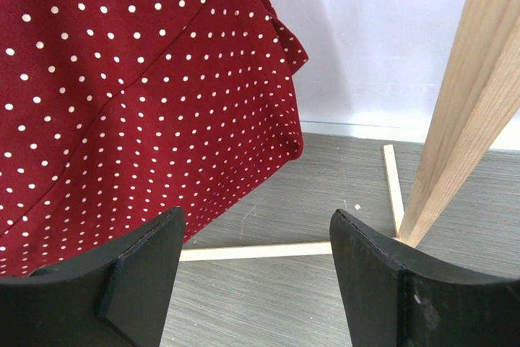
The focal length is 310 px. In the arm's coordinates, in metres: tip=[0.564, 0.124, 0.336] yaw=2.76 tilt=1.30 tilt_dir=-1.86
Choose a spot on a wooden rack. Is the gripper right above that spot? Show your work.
Wooden rack: pixel (479, 101)
Spot straight below the gripper: (332, 278)
Gap right in the image ≈ 0.083 m
Gap up in the image ≈ 0.010 m
Image right, in the arm's axes = (cos(yaw), sin(yaw)) = (cos(2.76), sin(2.76)) = (-0.928, 0.372)
Image up, in the arm's axes = (-sin(yaw), cos(yaw)) = (-0.372, -0.928)
Move = gap right · image right + gap up · image up = 0.083 · (-0.928, 0.372) + 0.010 · (-0.372, -0.928) = (-0.081, 0.022) m
Target = tip + move = (0.564, 0.124) + (-0.081, 0.022) = (0.483, 0.146) m
Length of the move = √((-0.081)² + 0.022²) = 0.084 m
Lined up (within 0.02 m)? 0.084 ≥ 0.02, so no
